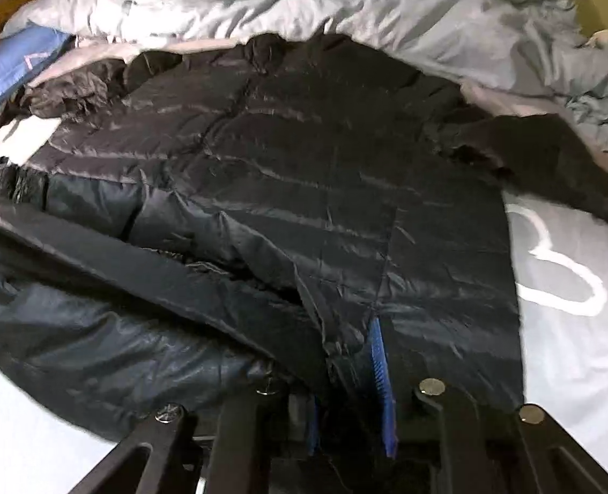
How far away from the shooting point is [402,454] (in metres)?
0.064

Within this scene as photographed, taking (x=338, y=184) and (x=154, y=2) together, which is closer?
(x=338, y=184)

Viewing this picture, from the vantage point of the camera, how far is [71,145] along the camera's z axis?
32.5 centimetres

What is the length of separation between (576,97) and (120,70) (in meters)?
0.888

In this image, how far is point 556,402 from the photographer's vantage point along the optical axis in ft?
0.500

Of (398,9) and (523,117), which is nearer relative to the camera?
(523,117)

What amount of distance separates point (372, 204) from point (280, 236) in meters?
0.080

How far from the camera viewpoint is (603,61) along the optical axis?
384mm

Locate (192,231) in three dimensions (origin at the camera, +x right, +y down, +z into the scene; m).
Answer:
(-0.083, -0.011, 0.235)

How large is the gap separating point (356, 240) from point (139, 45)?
69.6cm

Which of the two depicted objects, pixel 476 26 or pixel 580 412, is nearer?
pixel 580 412

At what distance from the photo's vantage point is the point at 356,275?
21.1cm

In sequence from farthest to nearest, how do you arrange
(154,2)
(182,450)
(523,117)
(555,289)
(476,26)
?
(154,2) > (476,26) > (523,117) > (555,289) > (182,450)

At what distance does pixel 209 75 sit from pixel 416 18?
1.198ft

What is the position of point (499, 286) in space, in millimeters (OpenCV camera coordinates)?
(139, 30, 206)

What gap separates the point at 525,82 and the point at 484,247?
0.478 m

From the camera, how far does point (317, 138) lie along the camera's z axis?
0.309 meters

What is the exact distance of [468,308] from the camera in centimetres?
19.5

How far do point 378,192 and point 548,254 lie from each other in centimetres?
16.7

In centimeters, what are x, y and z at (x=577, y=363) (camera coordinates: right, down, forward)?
(19.3, 8.8, 16.7)

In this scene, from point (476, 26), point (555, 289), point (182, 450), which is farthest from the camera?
point (476, 26)

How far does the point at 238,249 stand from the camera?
0.736 feet

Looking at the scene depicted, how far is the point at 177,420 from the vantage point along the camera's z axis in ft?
0.231
